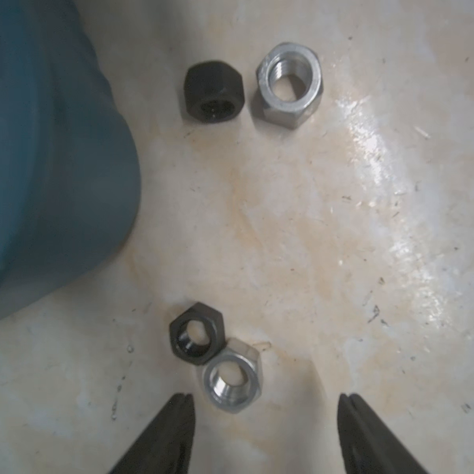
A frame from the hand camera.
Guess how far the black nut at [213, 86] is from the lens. 3.8in
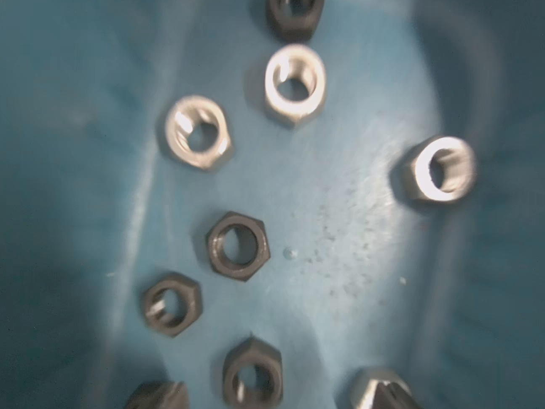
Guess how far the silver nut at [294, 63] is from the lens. 4.3in
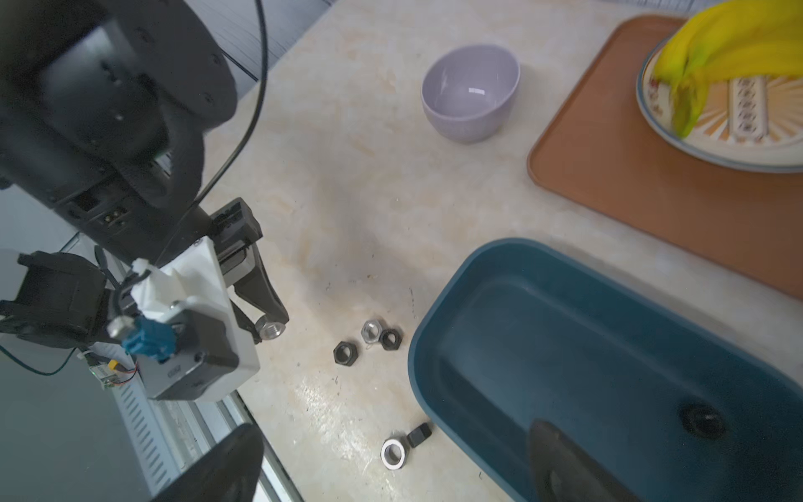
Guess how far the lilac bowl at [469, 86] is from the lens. 14.6in
